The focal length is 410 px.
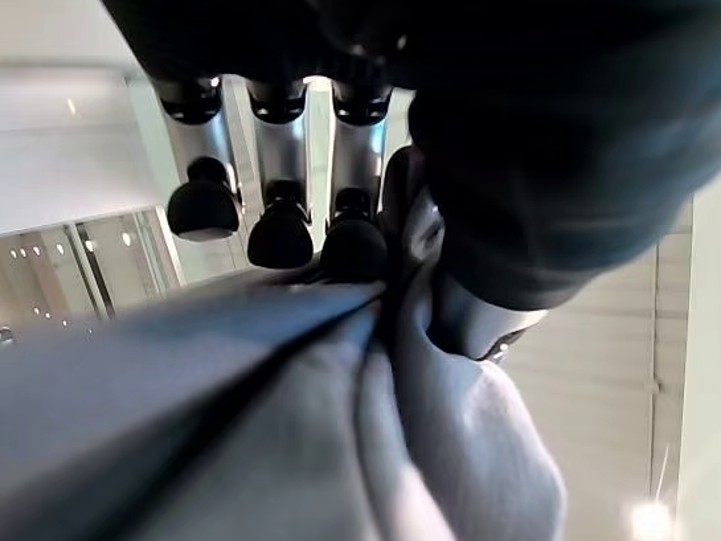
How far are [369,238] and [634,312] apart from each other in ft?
5.819

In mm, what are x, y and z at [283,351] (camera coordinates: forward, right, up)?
(90, -17, -18)

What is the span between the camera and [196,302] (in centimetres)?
8.9

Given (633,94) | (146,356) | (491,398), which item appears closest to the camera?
(633,94)

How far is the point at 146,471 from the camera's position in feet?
0.207

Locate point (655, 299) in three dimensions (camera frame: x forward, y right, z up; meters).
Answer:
(1.511, 1.046, -0.106)

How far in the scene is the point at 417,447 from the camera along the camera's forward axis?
9.4 centimetres

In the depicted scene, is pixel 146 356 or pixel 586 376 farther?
pixel 586 376

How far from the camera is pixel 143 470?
0.063m

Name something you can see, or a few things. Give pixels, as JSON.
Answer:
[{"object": "grey fabric", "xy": [312, 480]}]

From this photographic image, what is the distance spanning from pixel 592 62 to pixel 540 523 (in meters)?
0.091

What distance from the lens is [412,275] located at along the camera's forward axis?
0.406 ft

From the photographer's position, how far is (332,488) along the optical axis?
74 mm

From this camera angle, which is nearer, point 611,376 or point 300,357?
point 300,357

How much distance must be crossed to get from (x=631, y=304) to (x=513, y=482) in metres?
1.771

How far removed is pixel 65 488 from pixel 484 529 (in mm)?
82

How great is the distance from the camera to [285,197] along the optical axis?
0.473ft

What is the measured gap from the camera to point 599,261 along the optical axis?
76 millimetres
